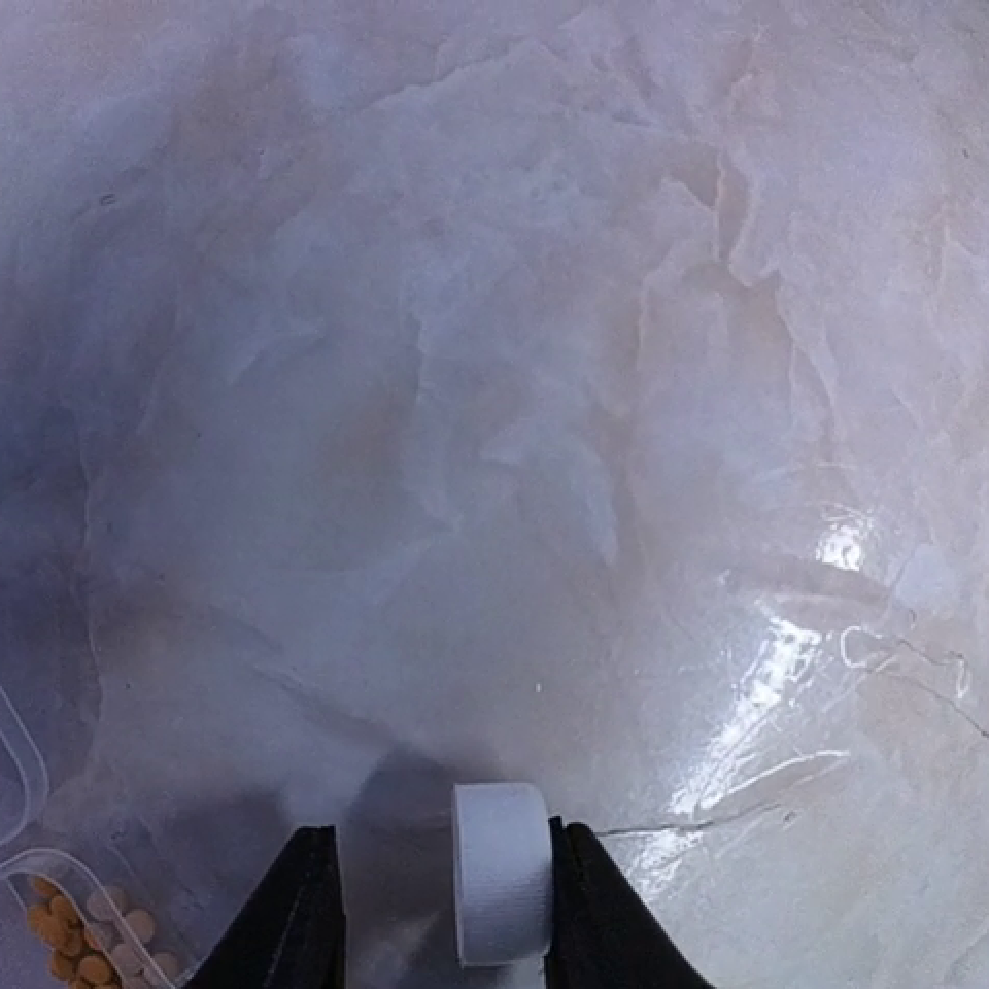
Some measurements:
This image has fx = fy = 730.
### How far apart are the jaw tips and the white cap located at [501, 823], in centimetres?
~1.2 centimetres.

